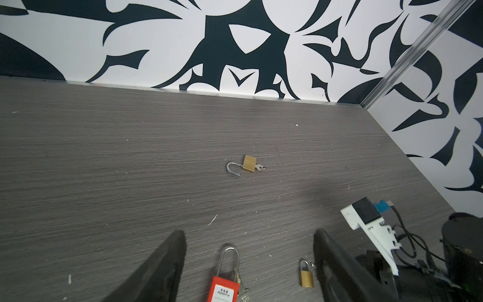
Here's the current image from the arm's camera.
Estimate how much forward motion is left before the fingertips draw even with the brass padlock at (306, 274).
9.7 cm in the pointing direction.
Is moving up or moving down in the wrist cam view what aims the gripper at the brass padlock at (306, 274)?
Down, in its own frame.
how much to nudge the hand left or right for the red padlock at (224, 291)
3.1 cm to the left to line up with the red padlock at (224, 291).
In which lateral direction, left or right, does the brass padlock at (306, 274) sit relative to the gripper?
I'm going with right.
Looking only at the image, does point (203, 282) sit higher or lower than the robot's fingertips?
Point (203, 282) is lower in the image.
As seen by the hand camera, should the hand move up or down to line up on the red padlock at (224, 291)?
Camera frame says down.
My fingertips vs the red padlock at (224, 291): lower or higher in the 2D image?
The fingertips are higher in the 2D image.
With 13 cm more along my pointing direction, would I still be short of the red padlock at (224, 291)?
Nope.
